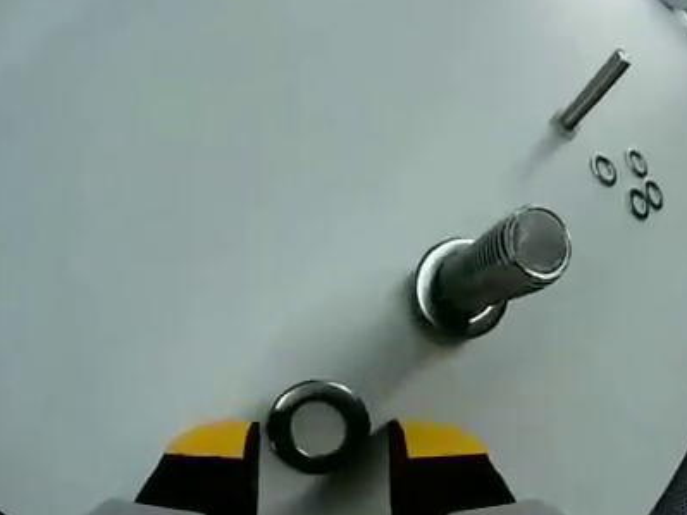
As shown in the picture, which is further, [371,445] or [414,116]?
[414,116]

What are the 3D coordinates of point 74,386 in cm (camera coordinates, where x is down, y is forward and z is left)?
(5.5, 11.7, 11.4)

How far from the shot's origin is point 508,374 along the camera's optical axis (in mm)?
129

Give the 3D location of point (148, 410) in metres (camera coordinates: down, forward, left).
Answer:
(0.060, 0.118, 0.075)

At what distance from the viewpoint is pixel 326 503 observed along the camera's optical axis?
11.3 centimetres

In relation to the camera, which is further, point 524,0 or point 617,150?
point 524,0

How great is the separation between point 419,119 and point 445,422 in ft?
0.421

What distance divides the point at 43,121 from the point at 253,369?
0.192m

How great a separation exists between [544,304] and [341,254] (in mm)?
88

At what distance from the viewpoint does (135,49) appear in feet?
0.542

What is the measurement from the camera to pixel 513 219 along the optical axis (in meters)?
0.074

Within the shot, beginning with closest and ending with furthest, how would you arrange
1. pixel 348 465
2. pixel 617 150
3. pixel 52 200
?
pixel 348 465 → pixel 52 200 → pixel 617 150

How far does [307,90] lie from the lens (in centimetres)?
15.7

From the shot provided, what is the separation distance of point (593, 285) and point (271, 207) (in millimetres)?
148

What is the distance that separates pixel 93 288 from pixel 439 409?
0.490 feet

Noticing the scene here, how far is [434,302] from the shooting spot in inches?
4.79

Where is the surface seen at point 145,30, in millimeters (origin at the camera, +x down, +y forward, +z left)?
(-143, 170, 120)

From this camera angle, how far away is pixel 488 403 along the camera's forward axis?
12.5 cm

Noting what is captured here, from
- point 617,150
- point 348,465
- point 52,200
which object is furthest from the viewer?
point 617,150

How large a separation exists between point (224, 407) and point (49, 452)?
97mm

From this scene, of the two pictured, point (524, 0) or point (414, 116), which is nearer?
point (414, 116)

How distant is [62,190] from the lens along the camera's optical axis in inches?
5.51

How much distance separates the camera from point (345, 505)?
113 mm
